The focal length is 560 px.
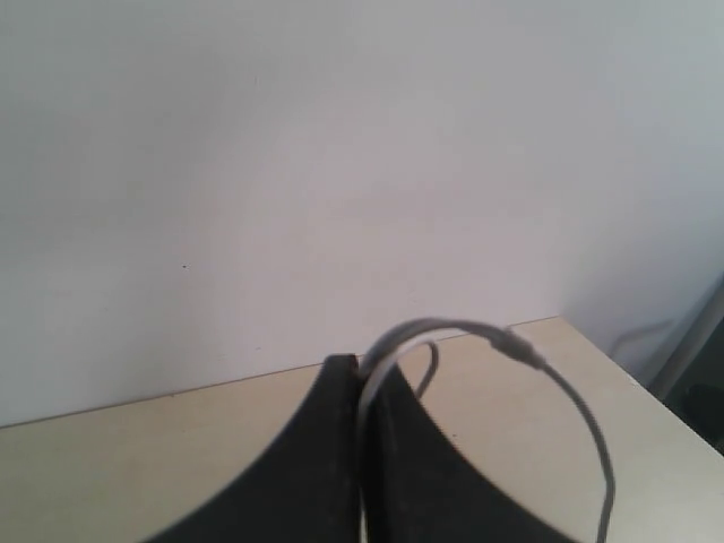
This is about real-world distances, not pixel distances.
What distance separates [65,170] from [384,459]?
16.20 inches

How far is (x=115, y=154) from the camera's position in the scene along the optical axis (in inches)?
16.75

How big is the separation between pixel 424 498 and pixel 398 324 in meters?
0.664

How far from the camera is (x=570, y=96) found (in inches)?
24.91

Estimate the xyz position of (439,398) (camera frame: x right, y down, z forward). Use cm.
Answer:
(9.9, 18.9, 69.1)

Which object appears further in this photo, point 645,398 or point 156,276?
point 645,398

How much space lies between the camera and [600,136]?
70.1 cm

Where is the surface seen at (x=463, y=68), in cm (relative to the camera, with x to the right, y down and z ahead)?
(9.9, -17.0, 53.6)

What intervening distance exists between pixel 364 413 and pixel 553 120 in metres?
0.611

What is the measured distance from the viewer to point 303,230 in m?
0.555

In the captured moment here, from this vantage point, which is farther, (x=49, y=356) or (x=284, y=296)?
(x=284, y=296)

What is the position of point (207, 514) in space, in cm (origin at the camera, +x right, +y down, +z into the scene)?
(-1.7, 3.0, 6.3)

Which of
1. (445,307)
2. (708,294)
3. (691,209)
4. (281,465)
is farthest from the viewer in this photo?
(708,294)

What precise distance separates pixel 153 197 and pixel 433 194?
297 mm

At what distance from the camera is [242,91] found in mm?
444

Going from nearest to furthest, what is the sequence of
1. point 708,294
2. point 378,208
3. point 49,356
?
point 49,356 → point 378,208 → point 708,294

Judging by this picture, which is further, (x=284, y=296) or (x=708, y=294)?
(x=708, y=294)

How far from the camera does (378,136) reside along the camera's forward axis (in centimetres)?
53.3

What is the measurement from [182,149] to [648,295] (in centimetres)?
93.4

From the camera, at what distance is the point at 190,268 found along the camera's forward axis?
517 millimetres

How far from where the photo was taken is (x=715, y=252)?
3.597 feet

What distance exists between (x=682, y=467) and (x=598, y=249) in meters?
0.319

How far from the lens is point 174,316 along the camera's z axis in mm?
540
